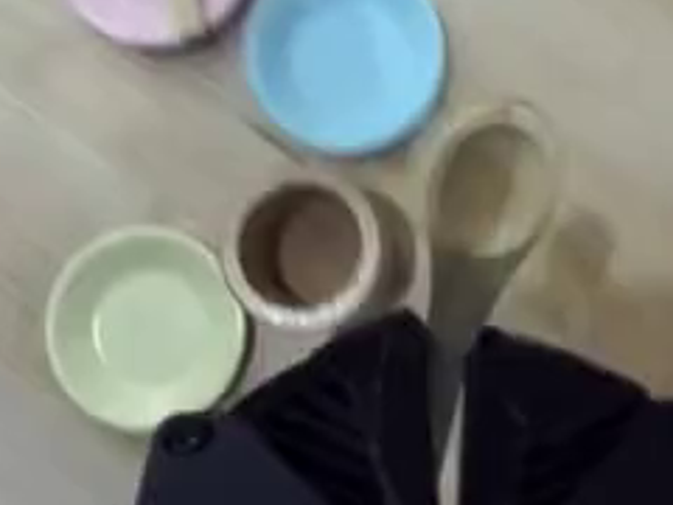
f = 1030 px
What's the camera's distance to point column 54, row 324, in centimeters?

41.9 cm

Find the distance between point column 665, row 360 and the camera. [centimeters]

39.7 cm

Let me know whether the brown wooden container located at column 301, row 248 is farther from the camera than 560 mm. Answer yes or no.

no

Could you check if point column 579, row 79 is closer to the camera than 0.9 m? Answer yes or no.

yes

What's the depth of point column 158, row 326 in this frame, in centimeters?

42.1 cm

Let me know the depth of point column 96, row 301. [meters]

0.424 m

